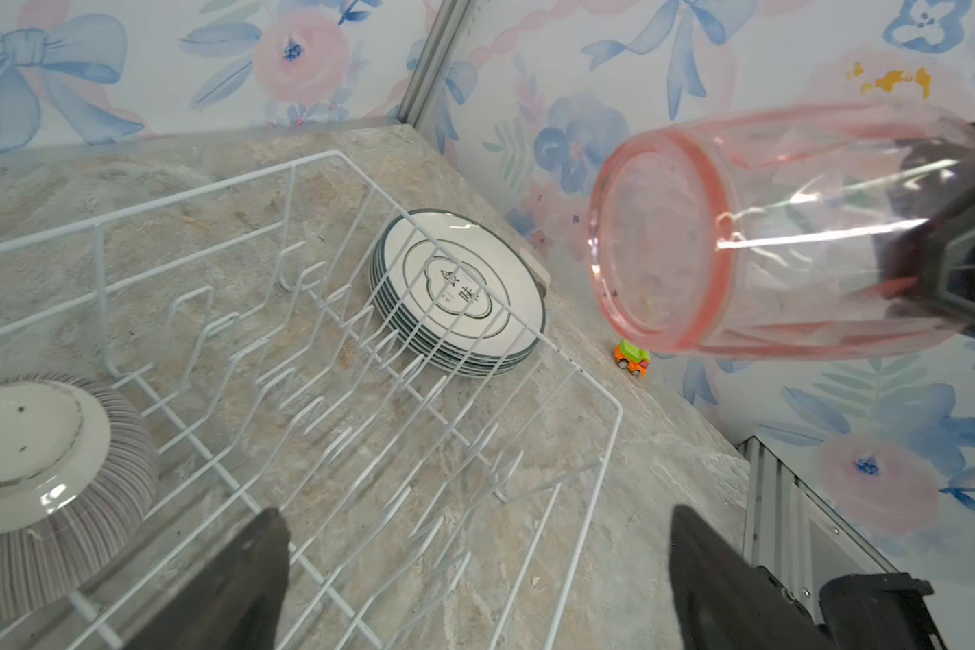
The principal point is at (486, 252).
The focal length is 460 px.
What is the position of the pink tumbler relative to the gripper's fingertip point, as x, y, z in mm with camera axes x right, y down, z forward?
(69, -62, 20)
